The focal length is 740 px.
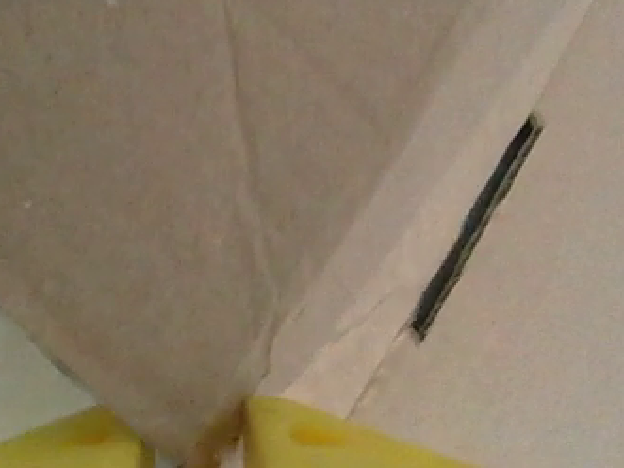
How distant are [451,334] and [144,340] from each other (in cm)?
10.1

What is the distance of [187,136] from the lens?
8.7cm

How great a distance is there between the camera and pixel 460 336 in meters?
0.173

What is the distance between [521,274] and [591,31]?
0.204 feet

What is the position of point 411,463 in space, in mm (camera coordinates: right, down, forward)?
(9, 22, 77)

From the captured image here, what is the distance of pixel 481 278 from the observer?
0.570 ft

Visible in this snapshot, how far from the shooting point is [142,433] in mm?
80

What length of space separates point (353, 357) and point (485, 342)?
0.175 feet

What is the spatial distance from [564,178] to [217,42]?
128 millimetres

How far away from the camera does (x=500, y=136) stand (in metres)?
0.164

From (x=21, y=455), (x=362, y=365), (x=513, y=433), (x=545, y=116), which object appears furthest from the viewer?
(x=513, y=433)

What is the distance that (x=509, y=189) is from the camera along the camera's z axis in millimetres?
174

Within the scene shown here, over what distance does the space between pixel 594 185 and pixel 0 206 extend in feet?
0.583

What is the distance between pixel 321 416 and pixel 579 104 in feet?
0.443

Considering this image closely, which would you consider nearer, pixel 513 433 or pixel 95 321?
pixel 95 321

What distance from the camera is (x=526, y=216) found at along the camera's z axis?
0.185 m

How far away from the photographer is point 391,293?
14.4 centimetres

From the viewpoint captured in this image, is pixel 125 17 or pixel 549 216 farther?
pixel 549 216

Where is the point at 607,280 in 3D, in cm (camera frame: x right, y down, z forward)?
(8.6, 1.3, 23.6)

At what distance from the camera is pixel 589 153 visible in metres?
0.206

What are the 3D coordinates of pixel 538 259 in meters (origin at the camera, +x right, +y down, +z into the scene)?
(0.055, 0.006, 0.195)

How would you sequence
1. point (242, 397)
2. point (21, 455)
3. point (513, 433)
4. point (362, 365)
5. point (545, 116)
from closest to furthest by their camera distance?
point (21, 455) → point (242, 397) → point (362, 365) → point (545, 116) → point (513, 433)

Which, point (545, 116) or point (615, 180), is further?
point (615, 180)
